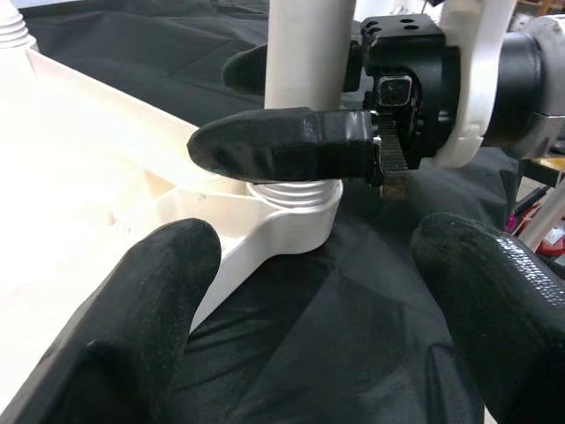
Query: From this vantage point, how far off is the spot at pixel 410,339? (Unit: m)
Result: about 0.170 metres
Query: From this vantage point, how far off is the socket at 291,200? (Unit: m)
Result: about 0.173 metres
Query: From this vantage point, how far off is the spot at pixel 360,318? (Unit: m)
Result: about 0.176 metres
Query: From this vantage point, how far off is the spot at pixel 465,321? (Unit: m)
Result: about 0.076 metres
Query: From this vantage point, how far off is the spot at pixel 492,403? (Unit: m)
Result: about 0.068 metres
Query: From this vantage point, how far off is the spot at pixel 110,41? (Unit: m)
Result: about 0.395 metres
